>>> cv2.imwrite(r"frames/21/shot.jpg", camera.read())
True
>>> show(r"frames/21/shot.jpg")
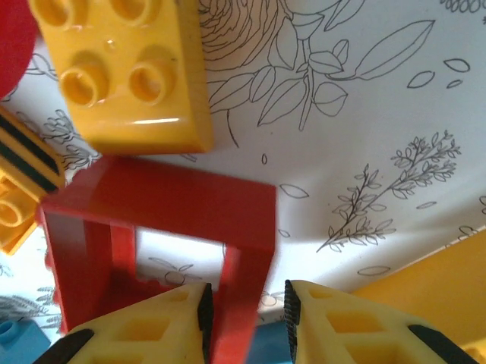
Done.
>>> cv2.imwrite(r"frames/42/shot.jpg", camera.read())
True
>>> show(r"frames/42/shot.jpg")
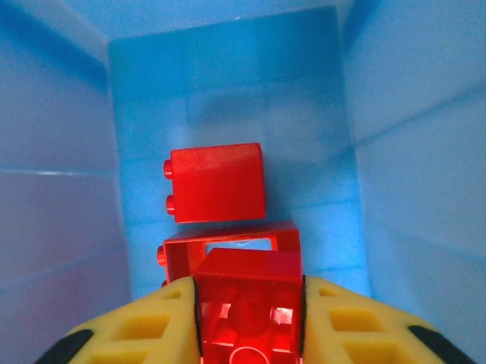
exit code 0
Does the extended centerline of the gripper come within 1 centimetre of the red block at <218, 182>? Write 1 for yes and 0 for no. 0
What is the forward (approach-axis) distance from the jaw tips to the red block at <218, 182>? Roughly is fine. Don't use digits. four centimetres
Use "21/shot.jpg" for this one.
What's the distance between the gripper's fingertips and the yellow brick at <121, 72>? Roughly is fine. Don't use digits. seven centimetres
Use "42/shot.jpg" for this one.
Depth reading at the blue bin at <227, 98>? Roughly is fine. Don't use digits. sixteen centimetres
